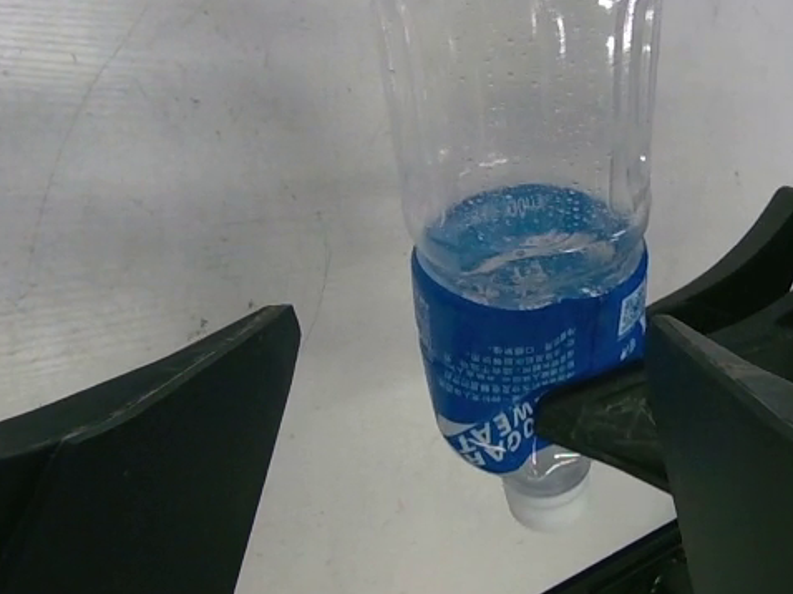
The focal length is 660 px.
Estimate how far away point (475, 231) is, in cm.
16.5
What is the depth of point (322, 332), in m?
0.355
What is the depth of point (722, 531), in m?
0.099
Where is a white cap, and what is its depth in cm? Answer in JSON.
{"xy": [546, 515], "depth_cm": 21.9}
